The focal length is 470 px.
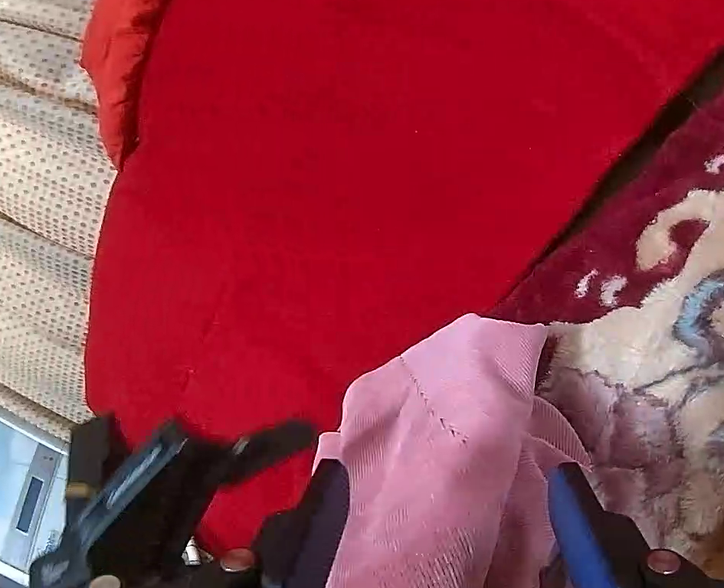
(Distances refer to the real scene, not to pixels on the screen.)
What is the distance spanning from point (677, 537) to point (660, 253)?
0.461ft

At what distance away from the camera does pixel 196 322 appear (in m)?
0.59

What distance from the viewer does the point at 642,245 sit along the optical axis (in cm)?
21.7

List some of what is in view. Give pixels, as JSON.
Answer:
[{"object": "pink garment", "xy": [434, 494]}]

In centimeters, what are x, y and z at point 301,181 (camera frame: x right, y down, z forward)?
(-5.9, -10.6, 43.3)

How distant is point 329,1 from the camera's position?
357 mm

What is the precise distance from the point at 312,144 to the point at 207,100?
0.16m

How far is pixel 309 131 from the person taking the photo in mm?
411

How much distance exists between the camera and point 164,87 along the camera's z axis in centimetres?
50.7

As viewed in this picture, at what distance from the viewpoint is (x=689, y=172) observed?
0.674 ft

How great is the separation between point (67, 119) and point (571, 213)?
0.93 meters

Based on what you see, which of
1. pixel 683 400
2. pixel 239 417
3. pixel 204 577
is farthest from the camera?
pixel 239 417

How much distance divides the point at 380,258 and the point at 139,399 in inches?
23.86

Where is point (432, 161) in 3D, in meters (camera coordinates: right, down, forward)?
(0.051, -0.102, 0.347)

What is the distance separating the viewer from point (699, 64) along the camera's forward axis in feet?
0.70

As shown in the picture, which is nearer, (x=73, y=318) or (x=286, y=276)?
(x=286, y=276)

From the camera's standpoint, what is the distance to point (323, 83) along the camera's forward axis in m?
0.39

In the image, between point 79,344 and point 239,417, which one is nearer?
point 239,417
